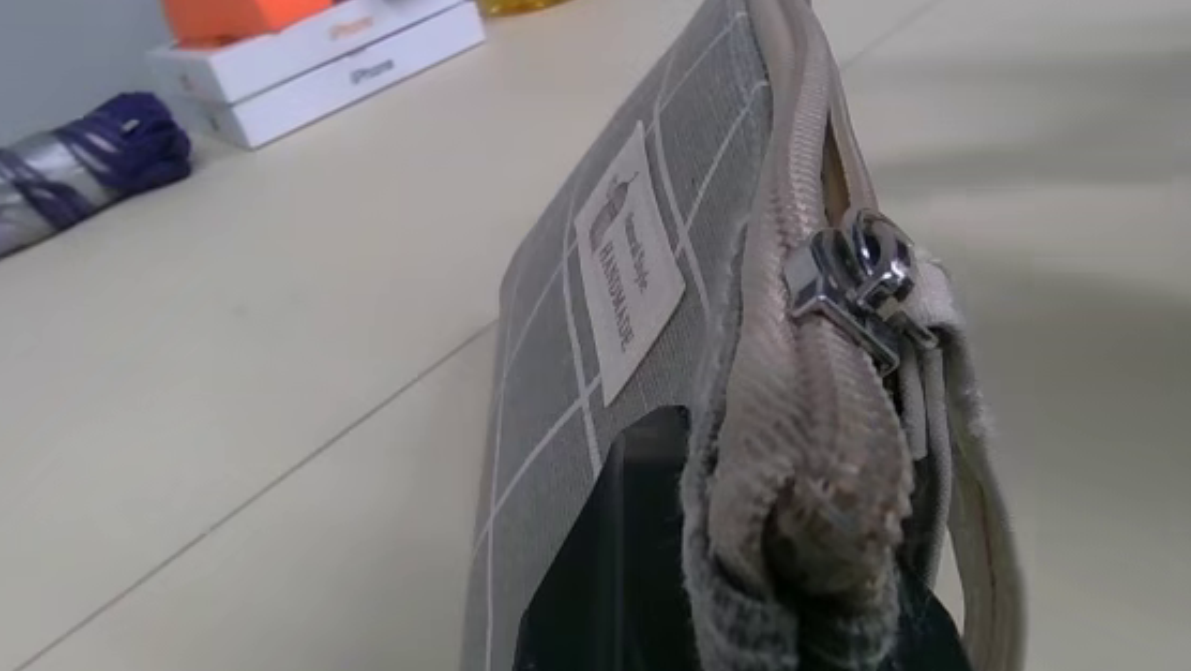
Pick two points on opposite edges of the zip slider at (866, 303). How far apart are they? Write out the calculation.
Actual span ~ 1.3 cm
Edges: (822, 229), (899, 358)
Span in pixels = sqrt((899 - 822)**2 + (358 - 229)**2) = 150 px
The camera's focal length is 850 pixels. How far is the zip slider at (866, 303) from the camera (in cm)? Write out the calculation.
Distance = focal length * actual span / span in pixels = 850 * 1.3 / 150 = 7.4 cm
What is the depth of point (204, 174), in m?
0.48
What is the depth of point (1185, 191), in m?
0.25
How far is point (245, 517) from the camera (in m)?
0.22
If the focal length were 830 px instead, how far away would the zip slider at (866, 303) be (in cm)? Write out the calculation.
Distance = focal length * actual span / span in pixels = 830 * 1.3 / 150 = 7.2 cm
